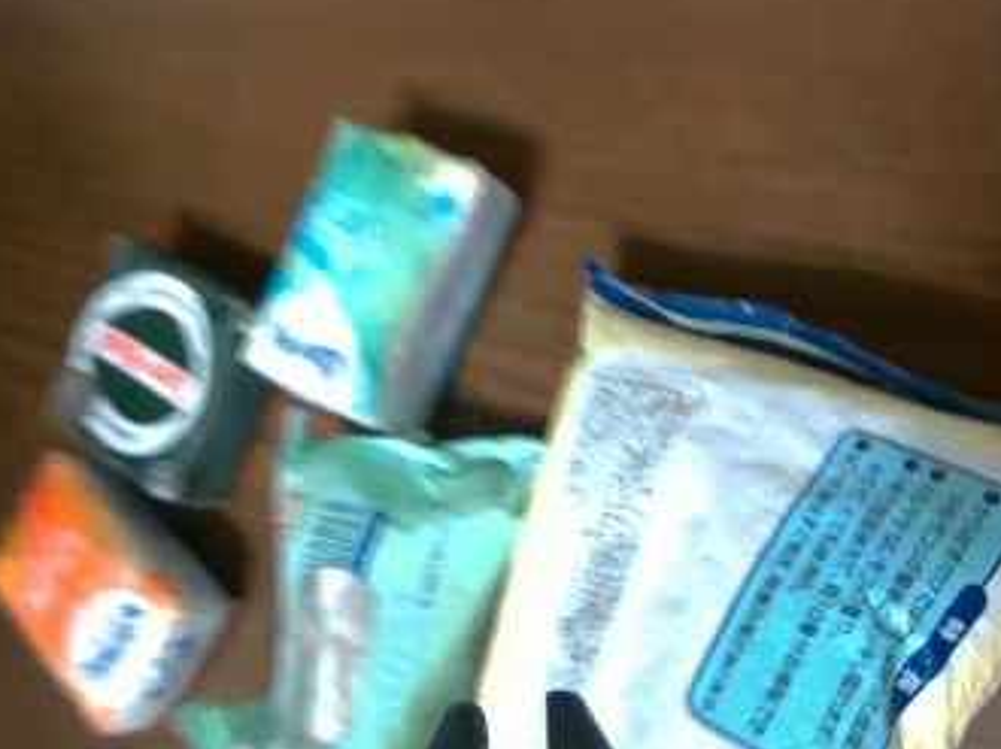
Any idea how wide the package at (371, 295) is? In centimetres, please. Round it.
I'd say 5 cm.
Please report the distance between the lens and the package at (371, 295). In centimetres, please. Round it.
The camera is 25 cm from the package at (371, 295).
